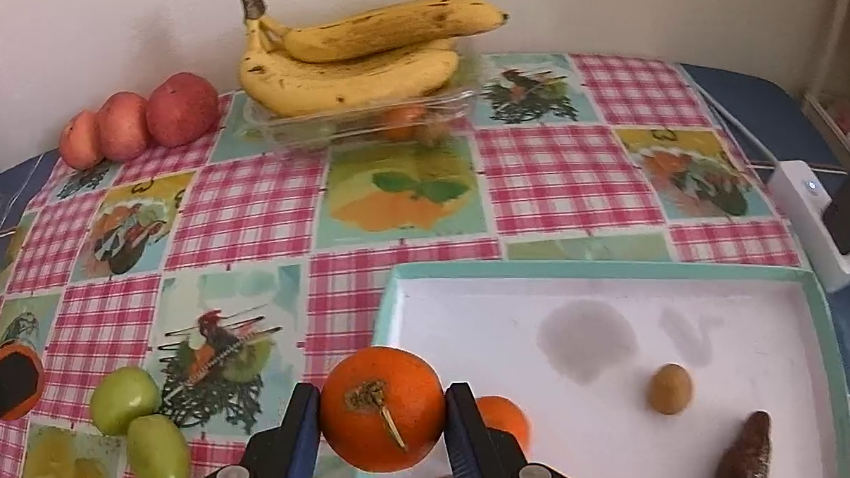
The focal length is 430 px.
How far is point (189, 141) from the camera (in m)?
0.403
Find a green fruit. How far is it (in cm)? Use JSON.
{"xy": [127, 393], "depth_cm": 22.5}
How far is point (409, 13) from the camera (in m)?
0.281
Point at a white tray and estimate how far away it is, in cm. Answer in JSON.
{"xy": [471, 320], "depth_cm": 24.3}
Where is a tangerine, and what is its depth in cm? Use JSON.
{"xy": [381, 399], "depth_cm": 10.4}
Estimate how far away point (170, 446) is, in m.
0.208
